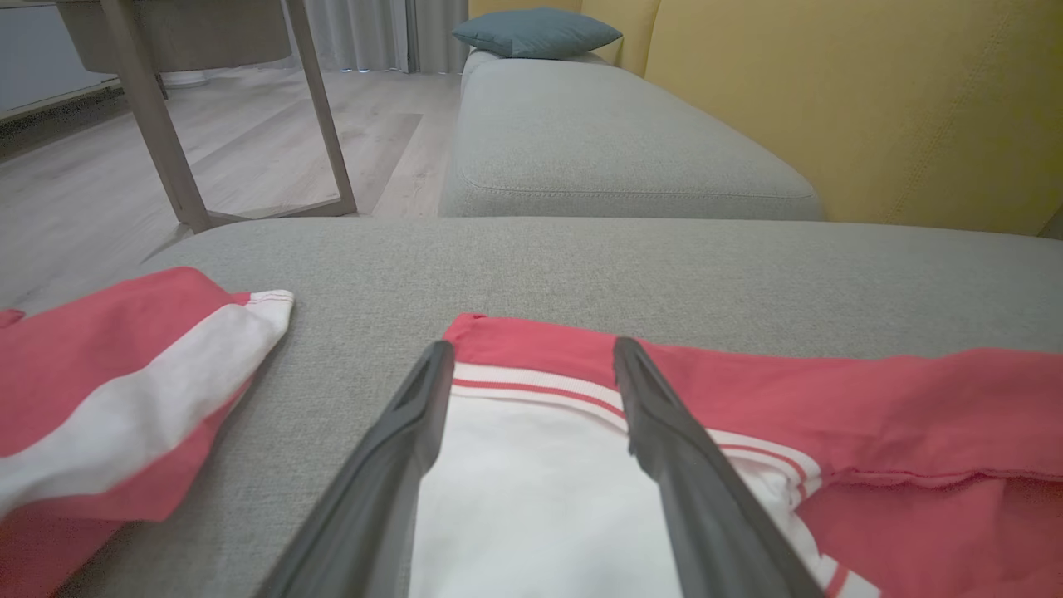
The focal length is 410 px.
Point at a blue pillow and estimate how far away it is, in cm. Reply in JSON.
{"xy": [536, 31], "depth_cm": 138.8}
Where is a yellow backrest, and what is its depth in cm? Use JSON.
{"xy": [871, 100], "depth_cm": 54.6}
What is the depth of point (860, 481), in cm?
15.1
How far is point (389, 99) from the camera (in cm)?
237.8
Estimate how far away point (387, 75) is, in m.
2.98
